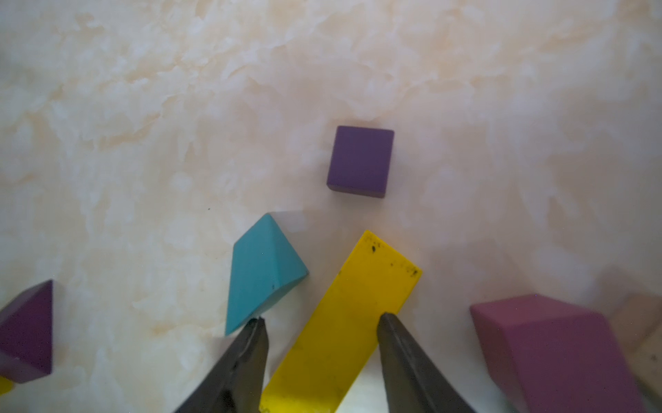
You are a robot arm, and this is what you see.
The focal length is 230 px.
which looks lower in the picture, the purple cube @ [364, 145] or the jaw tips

The jaw tips

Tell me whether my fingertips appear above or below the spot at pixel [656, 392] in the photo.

Above

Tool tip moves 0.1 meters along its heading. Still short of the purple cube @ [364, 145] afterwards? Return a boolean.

False

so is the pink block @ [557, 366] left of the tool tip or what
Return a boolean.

False

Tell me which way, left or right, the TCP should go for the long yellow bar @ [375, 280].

right

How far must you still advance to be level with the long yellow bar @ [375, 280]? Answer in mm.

13

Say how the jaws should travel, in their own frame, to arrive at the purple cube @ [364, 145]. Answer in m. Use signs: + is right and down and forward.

0.02, -0.06, 0.05

